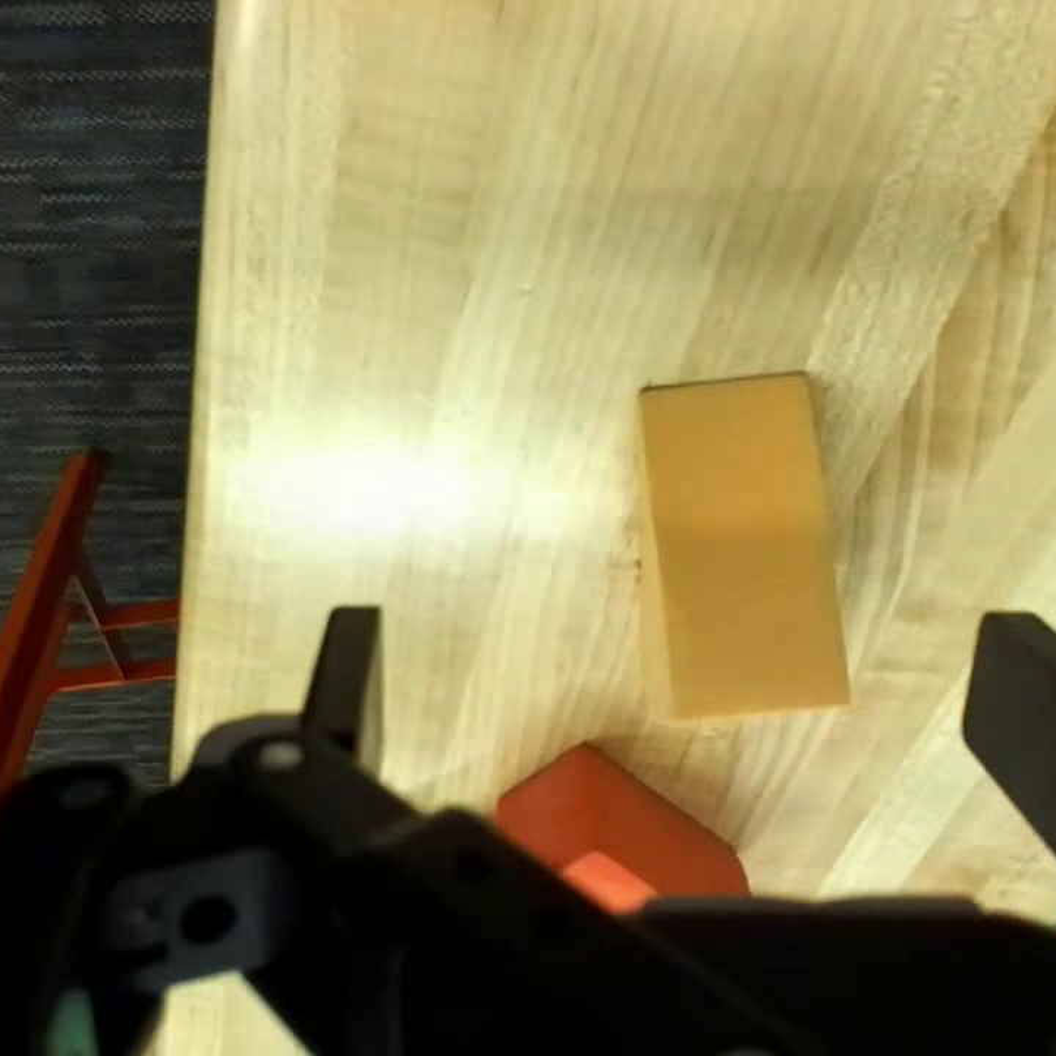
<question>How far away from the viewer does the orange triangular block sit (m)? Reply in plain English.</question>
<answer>The camera is 0.232 m from the orange triangular block.</answer>
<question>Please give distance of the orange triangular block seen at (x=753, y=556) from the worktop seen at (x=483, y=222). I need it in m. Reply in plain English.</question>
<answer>They're about 0.091 m apart.</answer>
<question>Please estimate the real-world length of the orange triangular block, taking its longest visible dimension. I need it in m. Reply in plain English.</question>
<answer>Approximately 0.073 m.</answer>
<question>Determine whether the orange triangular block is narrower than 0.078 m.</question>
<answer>yes</answer>
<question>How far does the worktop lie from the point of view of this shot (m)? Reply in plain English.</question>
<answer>That's 0.220 m.</answer>
